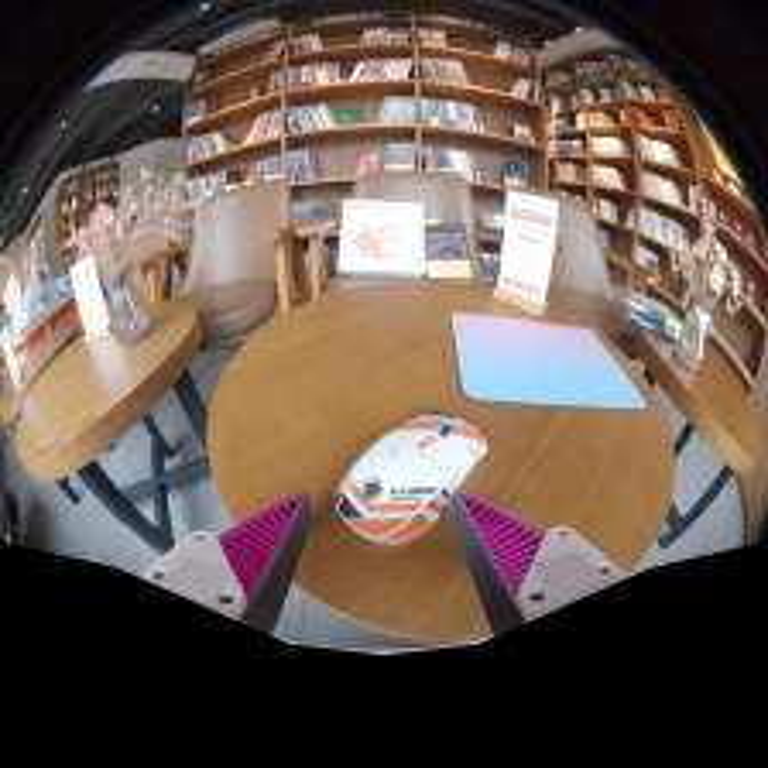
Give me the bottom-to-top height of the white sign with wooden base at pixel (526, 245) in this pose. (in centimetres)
about 19.7 cm
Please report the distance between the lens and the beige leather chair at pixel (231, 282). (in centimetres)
about 98.0 cm
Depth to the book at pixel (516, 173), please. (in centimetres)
about 150.4 cm
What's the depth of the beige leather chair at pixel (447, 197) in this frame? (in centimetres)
about 92.8 cm
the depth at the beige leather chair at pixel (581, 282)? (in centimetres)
about 99.1 cm
